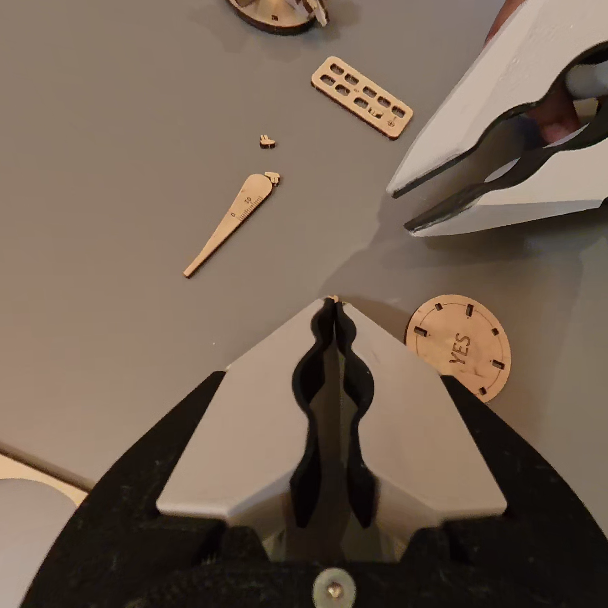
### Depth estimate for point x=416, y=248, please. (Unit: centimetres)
18.0 cm

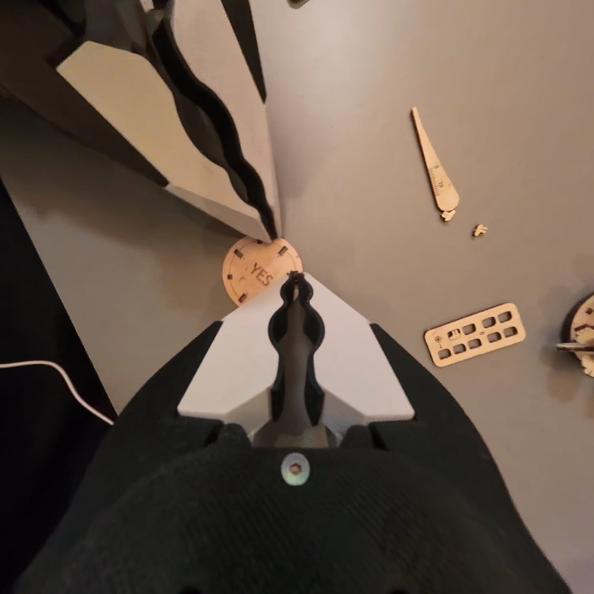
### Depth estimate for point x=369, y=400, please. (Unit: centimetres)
6.7 cm

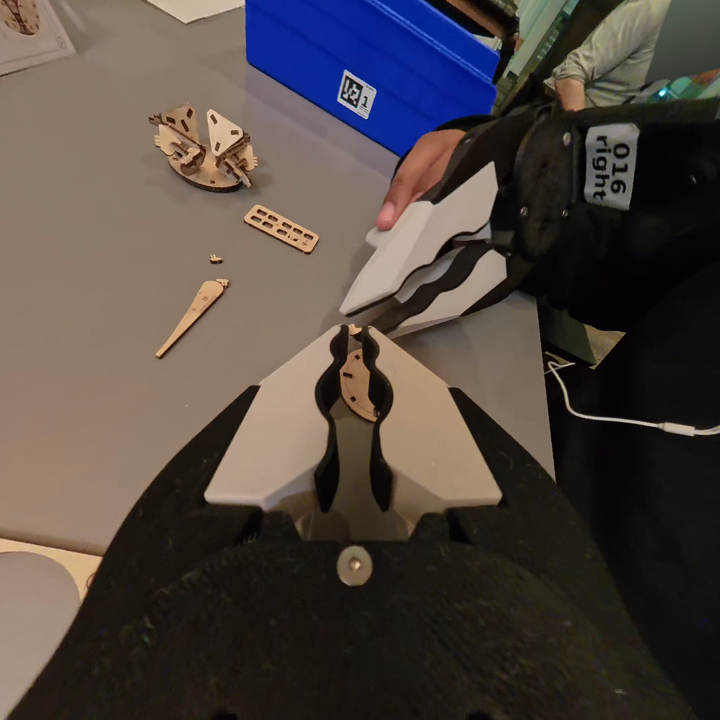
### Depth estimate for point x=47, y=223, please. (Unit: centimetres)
16.9 cm

